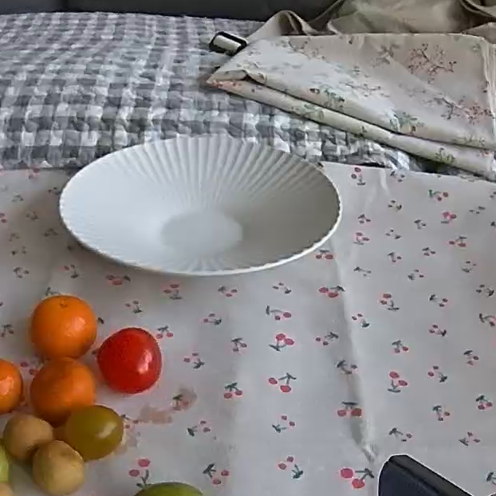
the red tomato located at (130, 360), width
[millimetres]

Just about 37 mm.

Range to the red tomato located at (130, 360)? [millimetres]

The depth is 341 mm.

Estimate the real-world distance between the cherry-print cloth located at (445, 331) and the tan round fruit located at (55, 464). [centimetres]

Best guess: 27.0 cm.

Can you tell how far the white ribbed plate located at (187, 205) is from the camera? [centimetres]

Approximately 50.3 cm.

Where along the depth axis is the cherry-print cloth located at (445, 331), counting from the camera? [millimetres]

It's 383 mm away.

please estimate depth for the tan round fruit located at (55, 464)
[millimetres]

283 mm from the camera.

